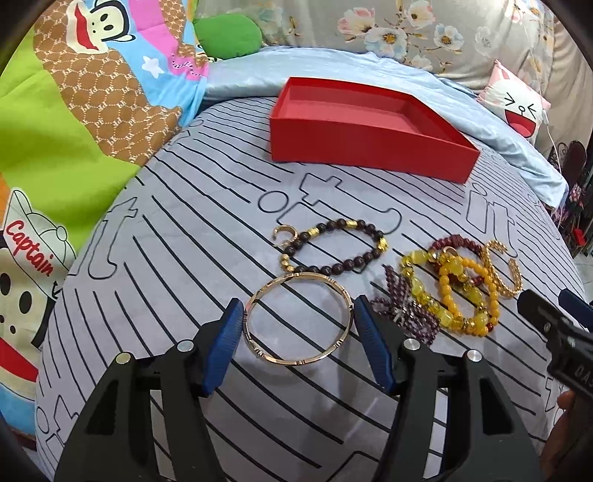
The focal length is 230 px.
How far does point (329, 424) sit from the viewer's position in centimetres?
8.8

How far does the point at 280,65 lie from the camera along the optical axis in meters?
0.489

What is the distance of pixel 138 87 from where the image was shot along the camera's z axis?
0.252 meters

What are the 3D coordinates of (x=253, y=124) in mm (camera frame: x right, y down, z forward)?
(-62, -167, 292)

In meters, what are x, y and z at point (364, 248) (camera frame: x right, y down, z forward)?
(0.049, 0.005, 0.160)

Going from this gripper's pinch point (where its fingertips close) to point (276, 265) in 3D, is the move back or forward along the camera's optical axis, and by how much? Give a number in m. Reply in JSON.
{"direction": "forward", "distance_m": 0.018}

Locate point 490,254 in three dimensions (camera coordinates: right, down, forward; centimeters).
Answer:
(18.5, 1.3, 15.8)

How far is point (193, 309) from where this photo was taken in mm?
126

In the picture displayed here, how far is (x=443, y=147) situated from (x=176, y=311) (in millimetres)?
277

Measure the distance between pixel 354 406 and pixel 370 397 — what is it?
0.034 ft

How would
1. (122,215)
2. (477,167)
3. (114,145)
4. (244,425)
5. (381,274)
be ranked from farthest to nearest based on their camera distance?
1. (477,167)
2. (114,145)
3. (122,215)
4. (381,274)
5. (244,425)

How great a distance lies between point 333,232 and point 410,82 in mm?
684

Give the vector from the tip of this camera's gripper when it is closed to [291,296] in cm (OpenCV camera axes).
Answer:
(-0.3, -0.1, 0.6)

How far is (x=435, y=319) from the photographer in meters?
0.119

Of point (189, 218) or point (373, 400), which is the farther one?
point (189, 218)

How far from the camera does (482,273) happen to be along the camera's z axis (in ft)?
0.445

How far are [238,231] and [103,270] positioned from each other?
12.1 cm

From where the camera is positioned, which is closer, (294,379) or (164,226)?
(294,379)

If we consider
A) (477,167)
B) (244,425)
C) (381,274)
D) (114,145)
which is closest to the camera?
(244,425)

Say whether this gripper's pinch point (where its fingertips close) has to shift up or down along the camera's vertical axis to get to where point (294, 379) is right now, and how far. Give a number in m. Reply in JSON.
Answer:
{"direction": "down", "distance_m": 0.038}

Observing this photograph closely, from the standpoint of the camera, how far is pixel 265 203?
185 millimetres

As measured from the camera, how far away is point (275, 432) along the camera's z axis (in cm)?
8.5

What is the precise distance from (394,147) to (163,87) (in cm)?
42.6

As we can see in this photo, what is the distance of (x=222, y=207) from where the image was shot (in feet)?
0.593

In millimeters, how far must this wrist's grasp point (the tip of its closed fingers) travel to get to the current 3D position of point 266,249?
44

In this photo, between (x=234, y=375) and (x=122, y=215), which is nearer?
(x=234, y=375)

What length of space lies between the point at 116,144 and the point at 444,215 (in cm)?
42.6
